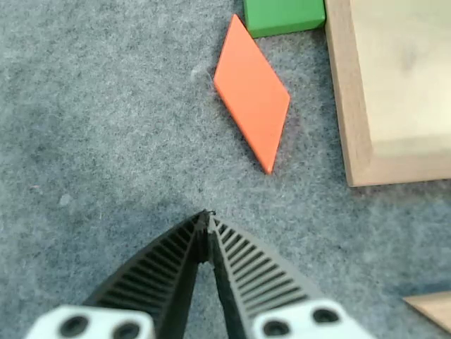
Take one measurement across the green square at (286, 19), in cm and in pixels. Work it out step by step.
Actual size ~ 3.5 cm
Endpoints: (244, 19), (325, 19)
Size in the image = 325 - 244 = 81 px
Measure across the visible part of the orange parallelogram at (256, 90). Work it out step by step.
Actual size ~ 2.5 cm
Endpoints: (227, 109), (278, 78)
Size in the image = sqrt((278 - 227)**2 + (109 - 78)**2) = 60 px
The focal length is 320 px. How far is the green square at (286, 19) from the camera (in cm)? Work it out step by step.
Depth = focal length * actual size / size in the image = 320 * 3.5 / 81 = 13.8 cm
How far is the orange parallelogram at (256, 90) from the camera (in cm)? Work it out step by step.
Depth = focal length * actual size / size in the image = 320 * 2.5 / 60 = 13.3 cm
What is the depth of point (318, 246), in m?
0.131
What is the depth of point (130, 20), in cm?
16.3
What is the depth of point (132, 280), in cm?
8.8
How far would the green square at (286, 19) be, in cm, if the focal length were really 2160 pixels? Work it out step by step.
Depth = focal length * actual size / size in the image = 2160 * 3.5 / 81 = 93.3 cm
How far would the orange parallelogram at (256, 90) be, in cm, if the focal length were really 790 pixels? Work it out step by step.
Depth = focal length * actual size / size in the image = 790 * 2.5 / 60 = 32.9 cm
